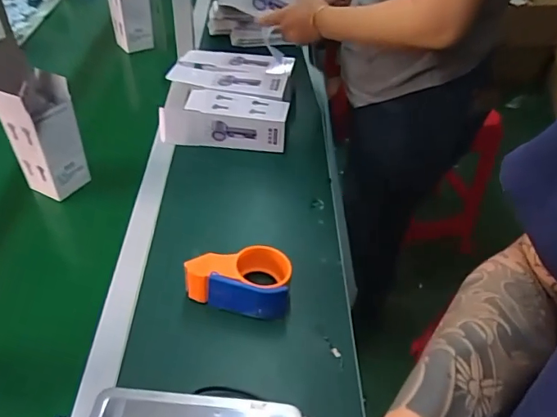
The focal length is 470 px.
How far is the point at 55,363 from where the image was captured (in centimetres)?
99.3

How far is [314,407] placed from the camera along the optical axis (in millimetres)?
590

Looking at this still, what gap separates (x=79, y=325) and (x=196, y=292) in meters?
0.503

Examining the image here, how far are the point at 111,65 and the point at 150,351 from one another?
819 millimetres

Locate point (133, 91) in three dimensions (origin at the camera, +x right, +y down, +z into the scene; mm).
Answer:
(-375, -301, 1208)

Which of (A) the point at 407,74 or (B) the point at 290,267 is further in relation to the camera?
(A) the point at 407,74

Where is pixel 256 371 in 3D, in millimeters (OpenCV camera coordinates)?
(-29, 220, 631)

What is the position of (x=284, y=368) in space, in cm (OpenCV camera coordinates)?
(0.8, 21.4, 62.5)

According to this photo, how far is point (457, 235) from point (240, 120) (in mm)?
976

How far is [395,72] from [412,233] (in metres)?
0.813

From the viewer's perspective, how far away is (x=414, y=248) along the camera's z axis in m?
1.540

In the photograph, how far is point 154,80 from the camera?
1.181 meters

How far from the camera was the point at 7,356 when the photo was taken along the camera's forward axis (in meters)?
0.954

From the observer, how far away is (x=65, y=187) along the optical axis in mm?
764

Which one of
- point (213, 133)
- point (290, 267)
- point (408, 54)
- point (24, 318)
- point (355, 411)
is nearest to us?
point (355, 411)

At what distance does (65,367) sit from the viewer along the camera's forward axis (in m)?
0.999

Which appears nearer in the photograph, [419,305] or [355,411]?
[355,411]

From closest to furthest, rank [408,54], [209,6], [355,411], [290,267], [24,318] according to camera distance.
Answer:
[355,411], [290,267], [408,54], [24,318], [209,6]

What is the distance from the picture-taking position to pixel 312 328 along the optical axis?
0.648m

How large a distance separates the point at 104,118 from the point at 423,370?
1.158 m

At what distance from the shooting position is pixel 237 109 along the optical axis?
86.8 centimetres

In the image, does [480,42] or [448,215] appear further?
[448,215]
